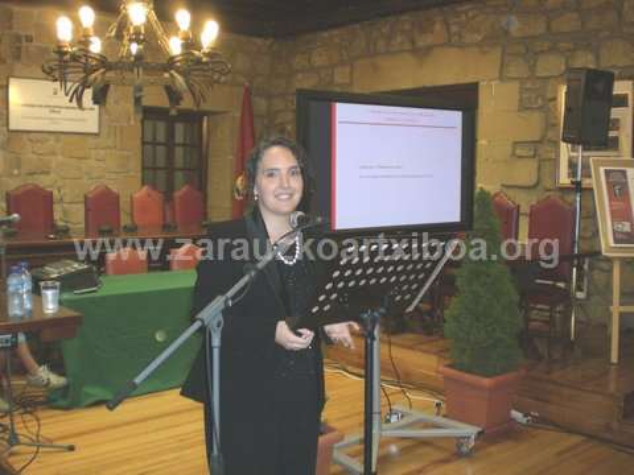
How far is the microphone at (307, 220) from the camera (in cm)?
186.3
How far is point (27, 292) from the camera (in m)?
3.004
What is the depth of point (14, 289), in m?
2.938
